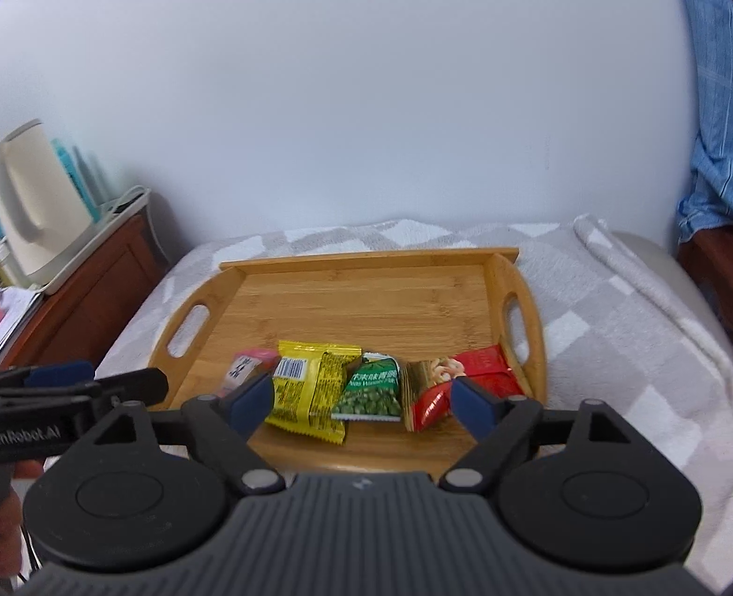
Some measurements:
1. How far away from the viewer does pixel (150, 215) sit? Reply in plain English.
In this image, the depth of pixel (150, 215) is roughly 628 millimeters.
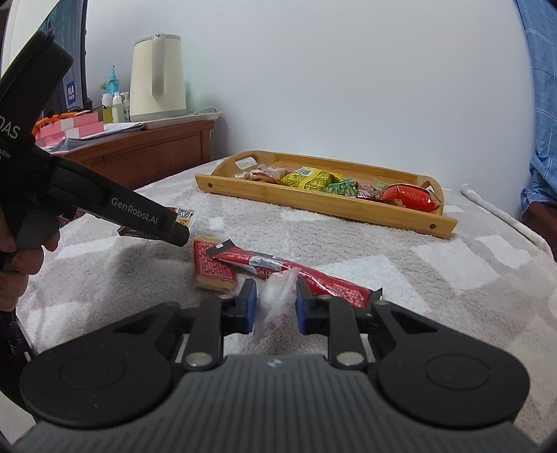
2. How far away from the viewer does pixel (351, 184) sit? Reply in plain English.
In this image, the depth of pixel (351, 184) is roughly 351 millimeters.
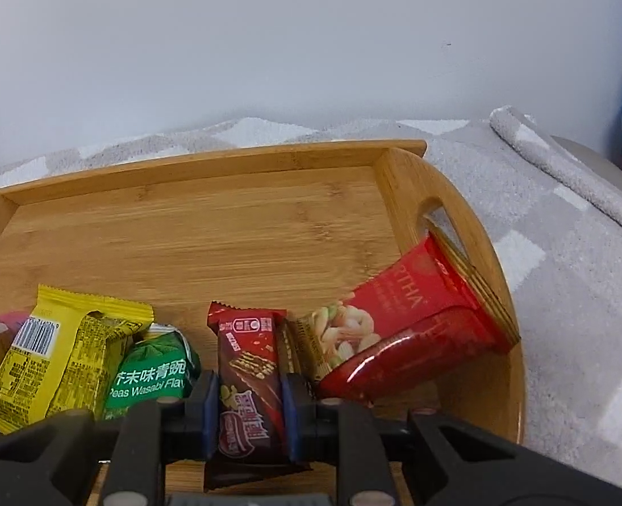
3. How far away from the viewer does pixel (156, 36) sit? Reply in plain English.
In this image, the depth of pixel (156, 36) is roughly 380 millimeters.
